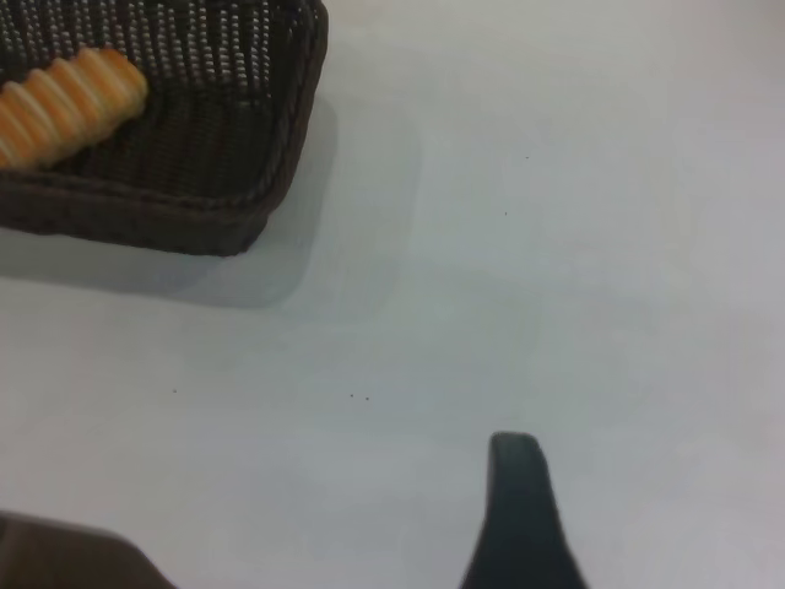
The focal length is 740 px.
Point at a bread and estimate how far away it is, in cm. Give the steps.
Position in the image: (71, 104)
Opposite edges: (46, 69), (83, 146)
Apparent span = √((83 - 46)² + (146 - 69)²) = 85 px
Actual span ≈ 5.4 cm
Distance = focal length · actual span / apparent span = 740 · 5.4 / 85 = 47.0 cm
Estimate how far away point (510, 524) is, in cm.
9.6
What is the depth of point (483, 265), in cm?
51.4
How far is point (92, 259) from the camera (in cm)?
50.0
